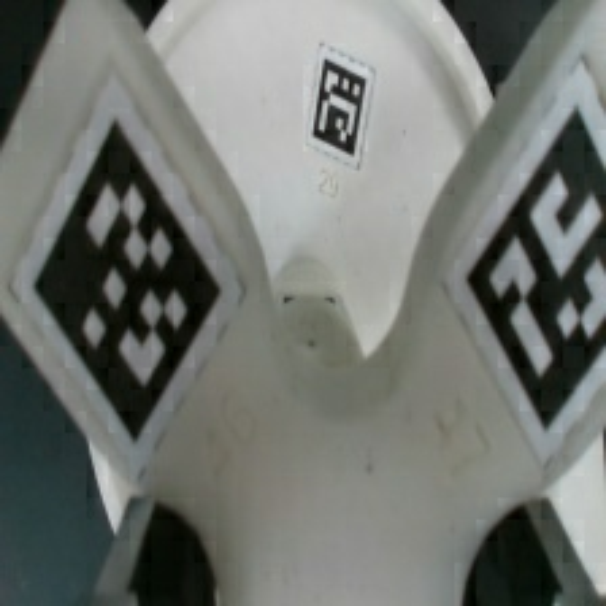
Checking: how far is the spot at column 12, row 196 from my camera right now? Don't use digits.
Two inches.
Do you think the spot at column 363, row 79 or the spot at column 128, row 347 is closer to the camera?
The spot at column 128, row 347.
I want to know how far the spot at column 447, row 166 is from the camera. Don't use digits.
Eight inches.
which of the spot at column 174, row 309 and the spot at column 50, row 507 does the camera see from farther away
The spot at column 50, row 507.
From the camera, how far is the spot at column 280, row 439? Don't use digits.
Three inches.
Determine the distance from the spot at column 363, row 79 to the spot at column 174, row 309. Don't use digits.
Six inches.
